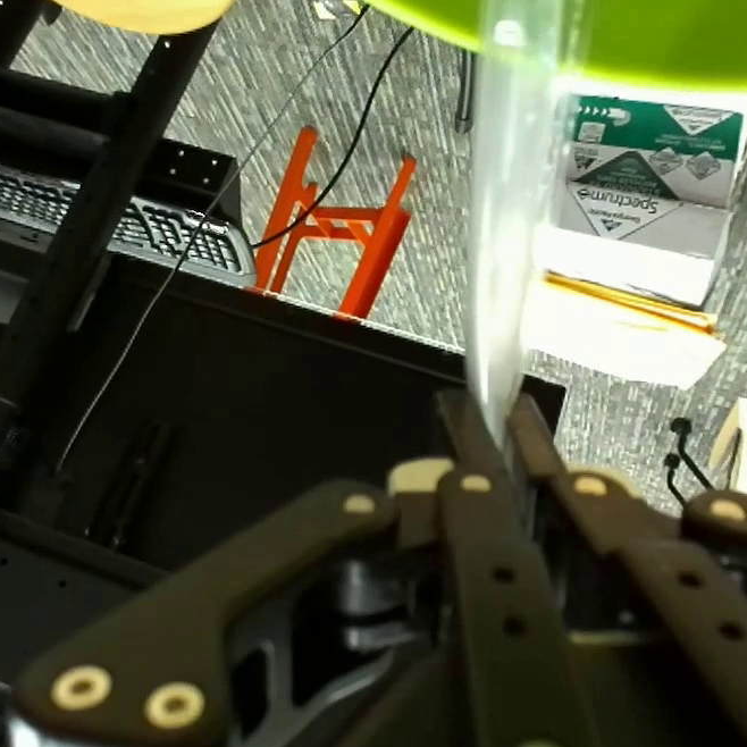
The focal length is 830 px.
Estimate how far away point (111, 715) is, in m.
0.081
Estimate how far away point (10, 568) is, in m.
0.921
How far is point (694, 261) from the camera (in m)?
1.218
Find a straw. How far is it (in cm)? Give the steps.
Pixel: (517, 182)
Edge pixels: (470, 198), (548, 204)
Span in pixels = sqrt((548 - 470)^2 + (204 - 198)^2) = 78 px
Physical span: about 1.4 cm
Distance from the camera = focal length * physical span / span in pixels = 830 * 1.4 / 78 = 14.9 cm
